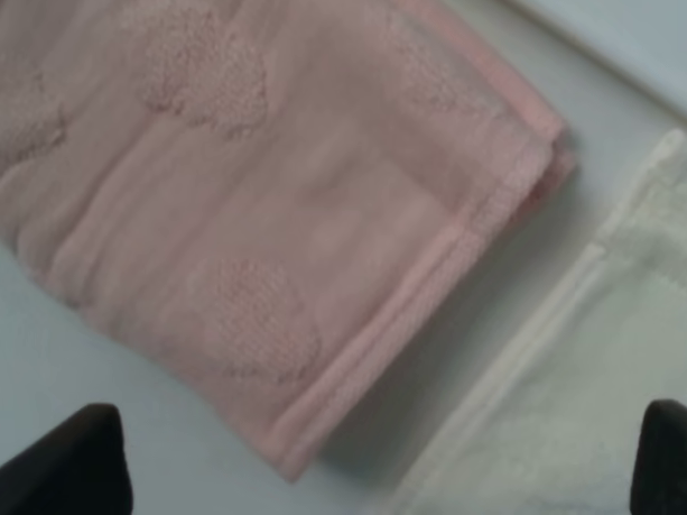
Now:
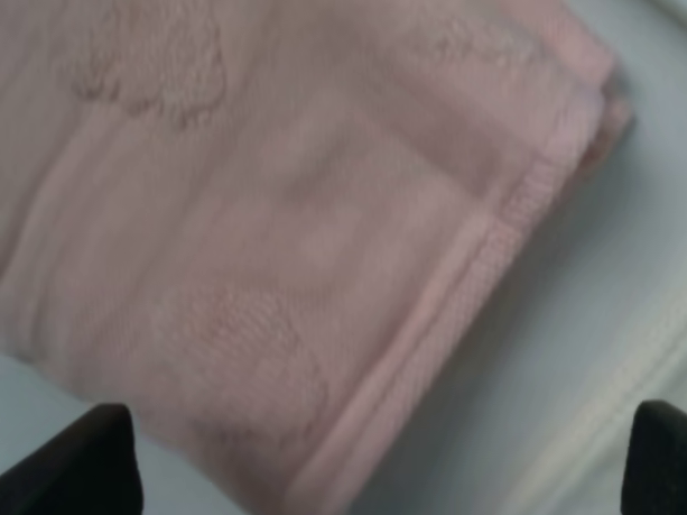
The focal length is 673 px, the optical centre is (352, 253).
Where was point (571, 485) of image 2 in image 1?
[499, 416]
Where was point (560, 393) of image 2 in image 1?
[488, 338]
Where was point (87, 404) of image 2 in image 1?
[98, 355]
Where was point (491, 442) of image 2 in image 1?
[433, 381]
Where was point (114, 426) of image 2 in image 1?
on the gripper
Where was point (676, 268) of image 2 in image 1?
[574, 234]
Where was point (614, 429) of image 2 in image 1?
[532, 367]
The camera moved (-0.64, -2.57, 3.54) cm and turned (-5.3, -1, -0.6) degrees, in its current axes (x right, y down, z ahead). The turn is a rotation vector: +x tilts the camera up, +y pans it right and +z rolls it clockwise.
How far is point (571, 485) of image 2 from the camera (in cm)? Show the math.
Same point in image 1: (499, 416)
Lens distortion: small
Without the rotation = (499, 416) rotated by (5.3, 1, 0.6) degrees = (507, 353)
Disparity in y = 353 - 485 = -132 px
Pixels from centre = 353 - 253 = 100 px
Depth = (focal length * move down - pixels from centre * move ahead) / disparity = (673 * (-2.57) - 100 * 3.54) / (-132) = (-1729.61 - 354) / (-132) = -2083.61 / (-132) = 15.8 cm
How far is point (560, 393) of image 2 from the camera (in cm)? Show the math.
Same point in image 1: (488, 338)
Lens distortion: small
Without the rotation = (488, 338) rotated by (5.3, 1, 0.6) degrees = (499, 277)
Disparity in y = 277 - 393 = -116 px
Pixels from centre = 277 - 253 = 24 px
Depth = (focal length * move down - pixels from centre * move ahead) / disparity = (673 * (-2.57) - 24 * 3.54) / (-116) = (-1729.61 - 84.96) / (-116) = -1814.57 / (-116) = 15.6 cm
